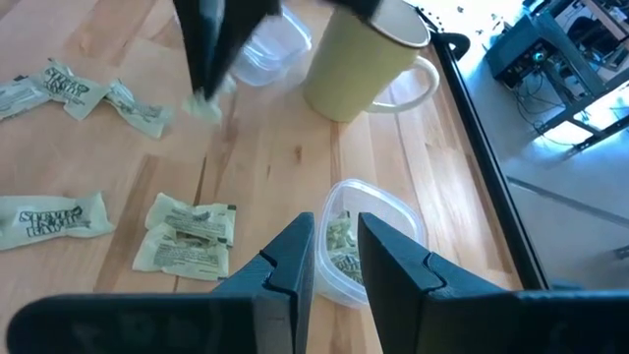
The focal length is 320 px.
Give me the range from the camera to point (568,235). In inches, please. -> 84.6
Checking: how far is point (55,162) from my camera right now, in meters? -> 0.212
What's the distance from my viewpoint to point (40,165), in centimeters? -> 20.7
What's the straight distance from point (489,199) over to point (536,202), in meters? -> 2.229
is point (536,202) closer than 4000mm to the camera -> Yep.
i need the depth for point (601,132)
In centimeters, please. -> 298.3
